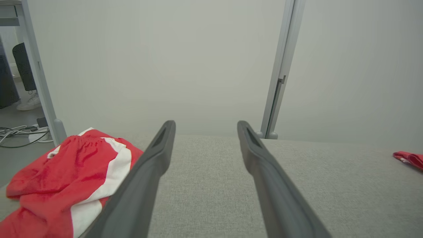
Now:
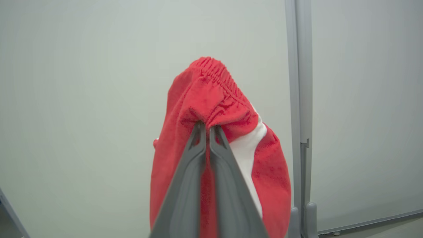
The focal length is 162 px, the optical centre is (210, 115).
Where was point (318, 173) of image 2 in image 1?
[285, 109]
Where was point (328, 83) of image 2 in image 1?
[309, 34]
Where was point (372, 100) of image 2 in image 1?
[341, 57]
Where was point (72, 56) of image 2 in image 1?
out of view
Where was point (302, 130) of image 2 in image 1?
[280, 68]
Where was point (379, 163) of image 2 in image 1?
[336, 115]
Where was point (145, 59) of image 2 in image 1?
out of view
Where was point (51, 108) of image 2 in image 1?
out of view
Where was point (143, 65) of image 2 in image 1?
out of view
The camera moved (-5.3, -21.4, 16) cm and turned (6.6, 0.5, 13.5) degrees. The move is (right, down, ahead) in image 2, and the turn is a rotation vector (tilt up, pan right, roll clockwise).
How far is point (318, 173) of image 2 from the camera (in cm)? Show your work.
Match in image 1: (285, 109)
Lens distortion: small
Corrected for the turn = (285, 109) rotated by (-6.6, -0.5, -13.5) degrees = (282, 110)
Shift in y = 110 − 173 = -63 px
Pixels from centre = 110 − 115 = -5 px
Depth = (focal length × move down − pixels from centre × move ahead) ÷ shift = (162 × (-21.4) − (-5) × 16) ÷ (-63) = (-3466.8 − (-80)) ÷ (-63) = -3386.8 ÷ (-63) = 53.8 cm
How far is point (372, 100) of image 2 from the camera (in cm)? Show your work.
Match in image 1: (341, 57)
Lens distortion: too large to triangulate
Depth by eye ≈ 46.4 cm
